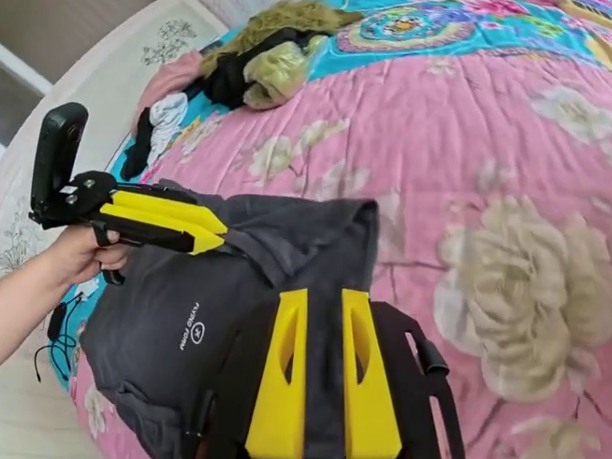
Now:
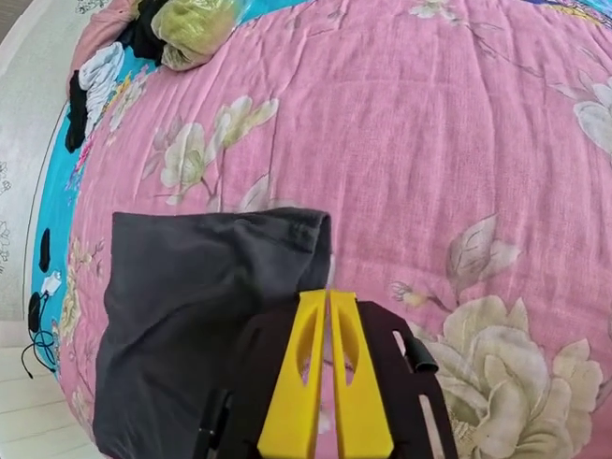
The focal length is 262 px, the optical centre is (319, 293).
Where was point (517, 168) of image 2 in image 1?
[501, 135]
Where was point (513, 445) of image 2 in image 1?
[564, 293]
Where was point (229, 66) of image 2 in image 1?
[305, 105]
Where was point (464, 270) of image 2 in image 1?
[485, 186]
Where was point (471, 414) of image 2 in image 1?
[521, 273]
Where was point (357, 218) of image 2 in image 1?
[412, 170]
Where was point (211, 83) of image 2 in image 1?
[290, 115]
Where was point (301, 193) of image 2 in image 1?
[372, 162]
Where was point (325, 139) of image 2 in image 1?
[385, 135]
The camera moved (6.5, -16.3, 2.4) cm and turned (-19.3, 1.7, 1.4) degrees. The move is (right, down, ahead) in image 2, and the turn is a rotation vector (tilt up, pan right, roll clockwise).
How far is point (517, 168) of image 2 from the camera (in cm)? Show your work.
Same point in image 1: (501, 135)
Lens distortion: too large to triangulate
Depth: about 12.9 cm
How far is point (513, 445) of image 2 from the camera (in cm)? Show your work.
Same point in image 1: (564, 293)
Lens distortion: too large to triangulate
Depth: about 13.4 cm
